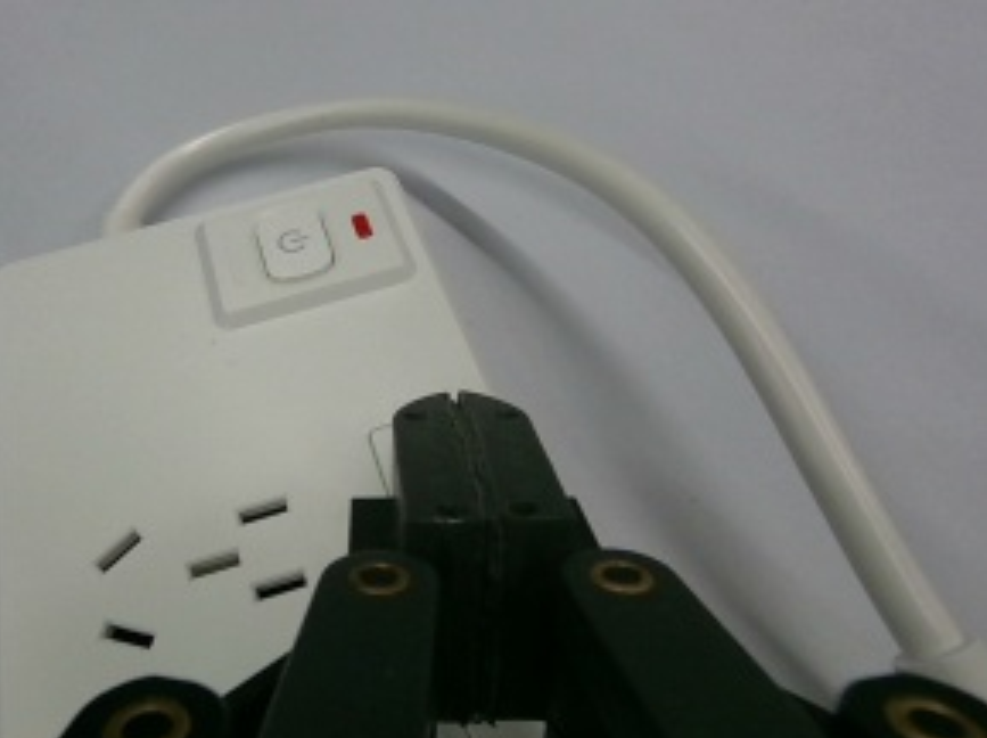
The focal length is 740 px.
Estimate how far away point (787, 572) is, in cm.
13.0
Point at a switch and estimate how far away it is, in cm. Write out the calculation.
Location: (295, 247)
Opposite edges: (261, 252), (326, 233)
Size in the image = sqrt((326 - 261)^2 + (252 - 233)^2) = 68 px
Actual size ≈ 1.3 cm
Depth = focal length * actual size / size in the image = 740 * 1.3 / 68 = 14.1 cm
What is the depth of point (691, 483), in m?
0.139
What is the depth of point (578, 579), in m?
0.071
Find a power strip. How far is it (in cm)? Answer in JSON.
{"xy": [216, 343], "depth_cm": 13.4}
